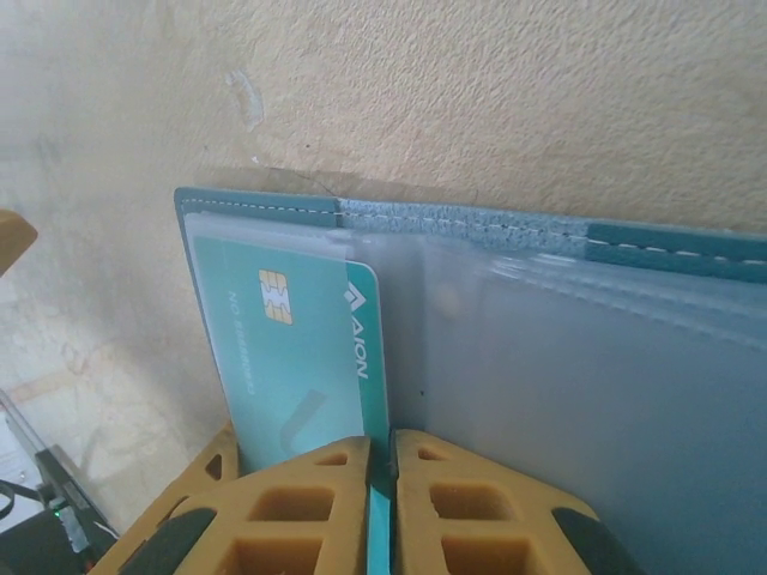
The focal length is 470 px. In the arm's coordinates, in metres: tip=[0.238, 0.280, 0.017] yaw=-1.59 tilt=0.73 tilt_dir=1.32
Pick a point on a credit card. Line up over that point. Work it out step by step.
Credit card: at (301, 342)
Spot straight below the gripper: (404, 439)
Gap right in the picture ~ -0.019 m
Gap up in the picture ~ 0.020 m
Picture right, in the arm's axes = (cos(yaw), sin(yaw)) = (cos(-1.59), sin(-1.59)) = (-0.019, -1.000)
Picture up, in the arm's axes = (-sin(yaw), cos(yaw)) = (1.000, -0.019)
Move = gap right * picture right + gap up * picture up = -0.019 * (-0.019, -1.000) + 0.020 * (1.000, -0.019) = (0.020, 0.019) m
Goal = tip + move = (0.238, 0.280) + (0.020, 0.019) = (0.258, 0.299) m
Distance to move = sqrt(0.020**2 + 0.019**2) = 0.028 m
Lined up before moving (within 0.02 m)? 0.028 >= 0.02, so no
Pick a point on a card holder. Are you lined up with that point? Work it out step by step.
Card holder: at (479, 229)
Spot straight below the gripper: (404, 439)
Gap right in the picture ~ 0.017 m
Gap up in the picture ~ 0.047 m
Picture right, in the arm's axes = (cos(yaw), sin(yaw)) = (cos(-1.59), sin(-1.59)) = (-0.019, -1.000)
Picture up, in the arm's axes = (-sin(yaw), cos(yaw)) = (1.000, -0.019)
Move = gap right * picture right + gap up * picture up = 0.017 * (-0.019, -1.000) + 0.047 * (1.000, -0.019) = (0.047, -0.018) m
Goal = tip + move = (0.238, 0.280) + (0.047, -0.018) = (0.285, 0.262) m
Distance to move = sqrt(0.047**2 + (-0.018)**2) = 0.050 m
Lined up (within 0.02 m)? 0.050 >= 0.02, so no
